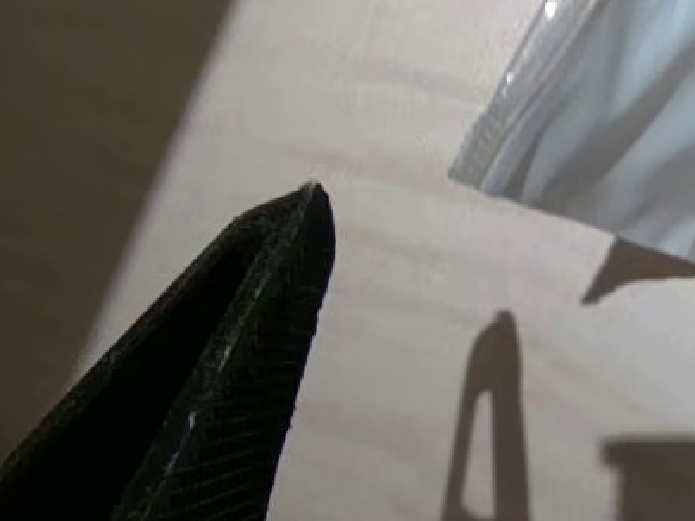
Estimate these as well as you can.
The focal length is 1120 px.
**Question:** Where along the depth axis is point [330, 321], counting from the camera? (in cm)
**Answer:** Approx. 23.4 centimeters

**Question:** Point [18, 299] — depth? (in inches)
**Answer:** Approx. 10.3 inches

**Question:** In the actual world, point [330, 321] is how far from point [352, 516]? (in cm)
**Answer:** Approx. 3.9 centimeters

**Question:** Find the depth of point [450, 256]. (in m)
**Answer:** Approx. 0.225 meters

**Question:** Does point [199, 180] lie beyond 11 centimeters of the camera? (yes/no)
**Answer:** Yes

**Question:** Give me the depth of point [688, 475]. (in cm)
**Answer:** Approx. 20.3 centimeters

